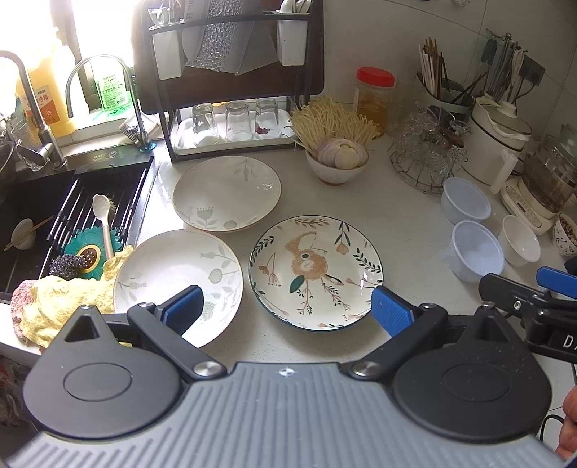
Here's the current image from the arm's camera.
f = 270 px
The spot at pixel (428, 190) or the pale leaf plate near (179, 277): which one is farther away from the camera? The spot at pixel (428, 190).
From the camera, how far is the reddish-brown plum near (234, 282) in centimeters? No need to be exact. This photo doesn't show any reddish-brown plum.
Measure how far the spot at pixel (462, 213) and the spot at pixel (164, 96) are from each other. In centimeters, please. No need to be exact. 63 cm.
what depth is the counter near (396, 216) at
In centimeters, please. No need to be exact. 47 cm.
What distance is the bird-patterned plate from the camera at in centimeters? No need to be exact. 38 cm.
